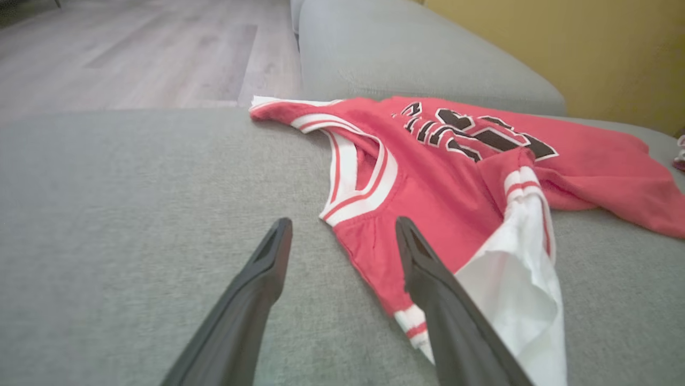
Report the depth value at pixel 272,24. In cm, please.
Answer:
About 184.3 cm from the camera.
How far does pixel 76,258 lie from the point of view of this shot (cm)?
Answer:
Around 14.1 cm.
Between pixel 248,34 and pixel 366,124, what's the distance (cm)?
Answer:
Best guess: 183.4 cm.
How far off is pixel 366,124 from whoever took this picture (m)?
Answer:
0.237 m.
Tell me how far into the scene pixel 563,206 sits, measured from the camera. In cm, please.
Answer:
It's 20.0 cm away.
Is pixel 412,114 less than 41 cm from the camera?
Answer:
Yes
